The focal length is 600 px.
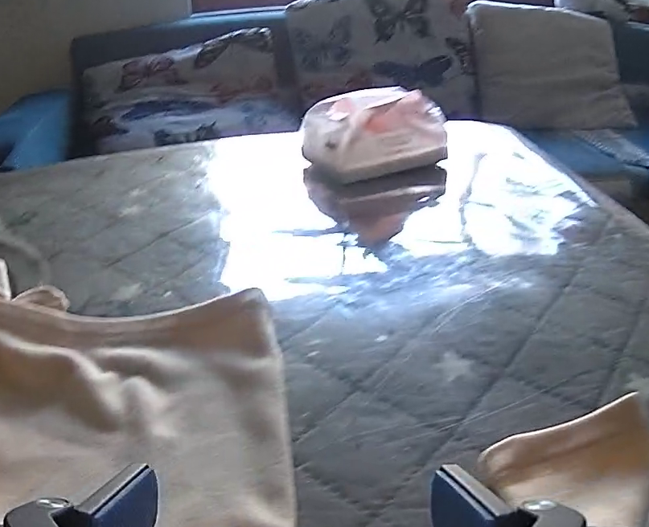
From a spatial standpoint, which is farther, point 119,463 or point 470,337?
point 470,337

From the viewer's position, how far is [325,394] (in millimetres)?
277

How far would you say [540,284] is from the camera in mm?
362

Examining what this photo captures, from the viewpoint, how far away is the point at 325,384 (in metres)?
0.283

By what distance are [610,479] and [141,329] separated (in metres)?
0.244

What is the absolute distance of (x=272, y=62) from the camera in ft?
6.003

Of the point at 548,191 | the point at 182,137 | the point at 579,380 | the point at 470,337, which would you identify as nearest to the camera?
the point at 579,380

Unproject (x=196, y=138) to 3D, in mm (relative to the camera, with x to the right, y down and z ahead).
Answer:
(-354, -356, 1625)

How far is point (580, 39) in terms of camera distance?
194.0 centimetres

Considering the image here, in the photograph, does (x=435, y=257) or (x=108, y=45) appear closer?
(x=435, y=257)

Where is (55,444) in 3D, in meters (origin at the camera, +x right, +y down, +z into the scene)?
(-0.121, 0.080, 0.240)

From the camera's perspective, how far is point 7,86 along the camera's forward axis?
6.122 feet

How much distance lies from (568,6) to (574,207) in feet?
6.748

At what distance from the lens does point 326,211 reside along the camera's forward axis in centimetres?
46.8

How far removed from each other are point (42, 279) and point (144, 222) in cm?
10.4

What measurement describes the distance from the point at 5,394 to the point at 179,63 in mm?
1684

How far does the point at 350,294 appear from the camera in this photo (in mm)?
357
